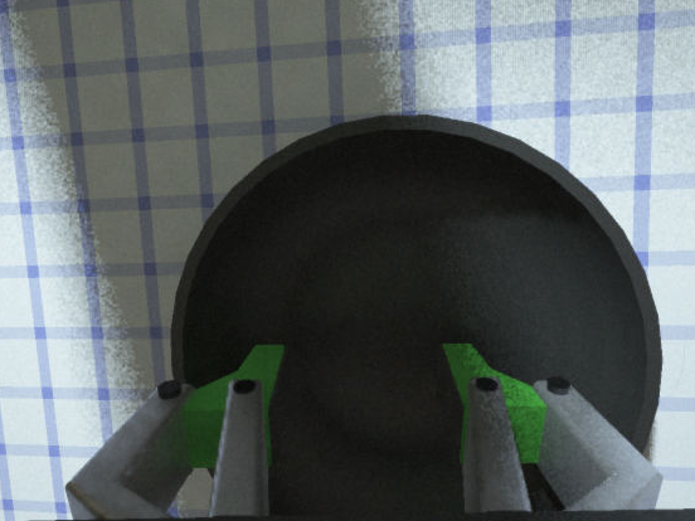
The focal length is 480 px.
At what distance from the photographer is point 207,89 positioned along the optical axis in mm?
134

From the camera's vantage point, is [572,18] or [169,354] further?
[169,354]

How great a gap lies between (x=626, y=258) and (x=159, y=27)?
132mm

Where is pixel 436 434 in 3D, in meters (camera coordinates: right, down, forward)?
(0.024, 0.048, 0.130)

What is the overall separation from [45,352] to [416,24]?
147 millimetres

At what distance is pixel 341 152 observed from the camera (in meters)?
0.11

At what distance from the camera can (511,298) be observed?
122mm

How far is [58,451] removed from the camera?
0.16 m

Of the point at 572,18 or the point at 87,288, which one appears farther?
the point at 87,288

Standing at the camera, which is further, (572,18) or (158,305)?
(158,305)

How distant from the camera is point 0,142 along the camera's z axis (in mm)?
147

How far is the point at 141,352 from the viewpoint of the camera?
14.7 cm

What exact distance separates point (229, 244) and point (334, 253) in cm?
2.8

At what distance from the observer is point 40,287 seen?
0.15m

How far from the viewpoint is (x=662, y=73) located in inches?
4.45

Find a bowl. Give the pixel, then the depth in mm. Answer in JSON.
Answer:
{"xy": [403, 281], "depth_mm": 126}

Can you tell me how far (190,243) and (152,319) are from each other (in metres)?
0.03

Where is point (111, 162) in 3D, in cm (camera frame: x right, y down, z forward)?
(-6.8, -2.8, 14.2)
